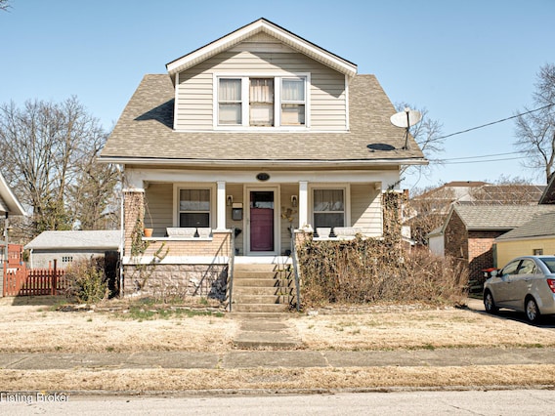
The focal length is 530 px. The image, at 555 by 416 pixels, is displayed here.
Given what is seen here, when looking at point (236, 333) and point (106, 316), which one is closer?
point (236, 333)

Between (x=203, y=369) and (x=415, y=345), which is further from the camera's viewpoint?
(x=415, y=345)

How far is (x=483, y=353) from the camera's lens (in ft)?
28.9

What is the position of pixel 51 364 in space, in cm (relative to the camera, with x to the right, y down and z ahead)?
(-342, 237, 797)

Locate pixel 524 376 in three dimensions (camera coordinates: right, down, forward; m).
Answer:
(3.37, 2.30, 7.26)

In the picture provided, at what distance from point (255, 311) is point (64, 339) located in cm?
485

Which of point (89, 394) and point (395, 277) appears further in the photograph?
point (395, 277)

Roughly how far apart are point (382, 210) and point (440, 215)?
28478 millimetres

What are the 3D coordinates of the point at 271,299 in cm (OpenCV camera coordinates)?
(-16, 235, 1363)

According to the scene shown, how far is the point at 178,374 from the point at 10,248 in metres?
31.6

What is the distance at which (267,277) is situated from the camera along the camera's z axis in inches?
577

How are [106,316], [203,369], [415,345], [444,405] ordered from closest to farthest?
[444,405], [203,369], [415,345], [106,316]

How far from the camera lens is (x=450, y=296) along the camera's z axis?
47.3 feet

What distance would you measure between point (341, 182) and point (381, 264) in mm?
2885

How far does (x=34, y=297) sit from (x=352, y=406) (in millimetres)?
17101

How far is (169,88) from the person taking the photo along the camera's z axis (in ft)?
64.2

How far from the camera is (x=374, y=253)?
15021mm

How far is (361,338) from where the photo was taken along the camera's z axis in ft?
32.2

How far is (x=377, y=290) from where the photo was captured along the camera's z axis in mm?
13918

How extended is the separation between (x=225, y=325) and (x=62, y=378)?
455cm

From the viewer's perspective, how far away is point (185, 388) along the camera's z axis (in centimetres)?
670

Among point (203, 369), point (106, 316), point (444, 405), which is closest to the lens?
point (444, 405)

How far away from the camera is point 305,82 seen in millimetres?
17257
